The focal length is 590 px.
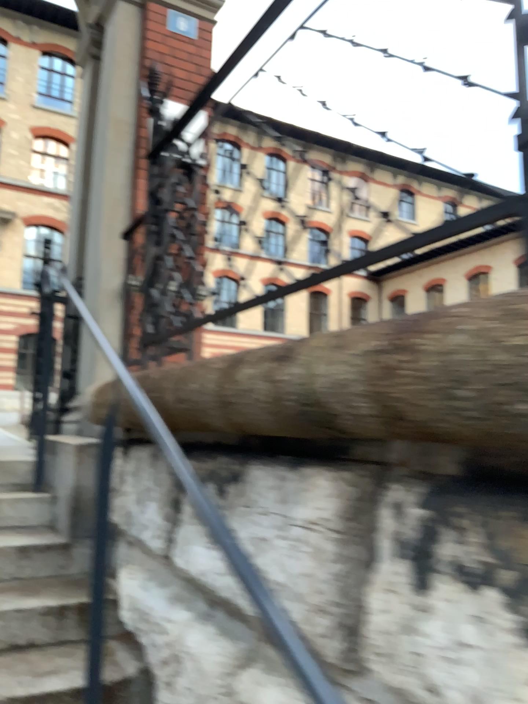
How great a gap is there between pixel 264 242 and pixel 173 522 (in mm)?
847

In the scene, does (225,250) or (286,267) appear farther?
(225,250)

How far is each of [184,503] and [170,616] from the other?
1.05 ft

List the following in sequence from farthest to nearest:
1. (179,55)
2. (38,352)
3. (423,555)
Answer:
(179,55) > (38,352) > (423,555)

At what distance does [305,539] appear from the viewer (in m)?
1.10

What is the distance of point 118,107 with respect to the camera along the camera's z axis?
13.1ft

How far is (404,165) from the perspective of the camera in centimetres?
111

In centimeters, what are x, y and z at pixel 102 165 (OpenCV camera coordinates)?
(-111, -124, 408)

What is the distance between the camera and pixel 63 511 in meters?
2.51

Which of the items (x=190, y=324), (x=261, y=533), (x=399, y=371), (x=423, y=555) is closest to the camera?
(x=399, y=371)

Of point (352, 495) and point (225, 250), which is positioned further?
point (225, 250)

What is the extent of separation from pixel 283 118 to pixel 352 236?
46cm

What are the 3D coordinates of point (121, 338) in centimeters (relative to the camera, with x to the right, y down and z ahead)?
(-87, -4, 363)

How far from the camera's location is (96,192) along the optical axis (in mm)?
4113

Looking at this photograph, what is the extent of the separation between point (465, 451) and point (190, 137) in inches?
66.7

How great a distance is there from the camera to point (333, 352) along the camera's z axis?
0.93m

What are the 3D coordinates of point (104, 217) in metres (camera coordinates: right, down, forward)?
(-1.05, -0.84, 3.92)

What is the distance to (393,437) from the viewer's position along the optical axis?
867 millimetres

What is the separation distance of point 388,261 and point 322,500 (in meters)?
0.46

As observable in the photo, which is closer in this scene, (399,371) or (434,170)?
(399,371)

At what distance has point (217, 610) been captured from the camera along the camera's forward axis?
146 cm

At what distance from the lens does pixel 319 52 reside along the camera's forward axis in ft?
4.54

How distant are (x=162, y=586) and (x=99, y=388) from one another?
24.9 inches
